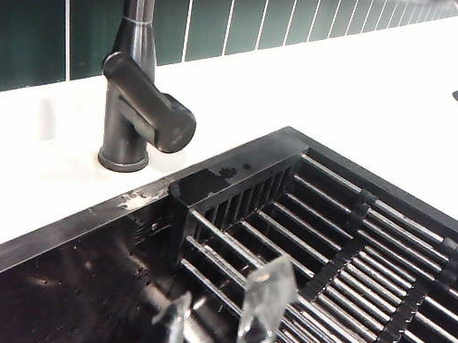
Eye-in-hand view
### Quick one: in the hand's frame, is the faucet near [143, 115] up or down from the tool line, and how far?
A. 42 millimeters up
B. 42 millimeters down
B

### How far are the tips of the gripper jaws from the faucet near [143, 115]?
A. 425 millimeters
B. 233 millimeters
B

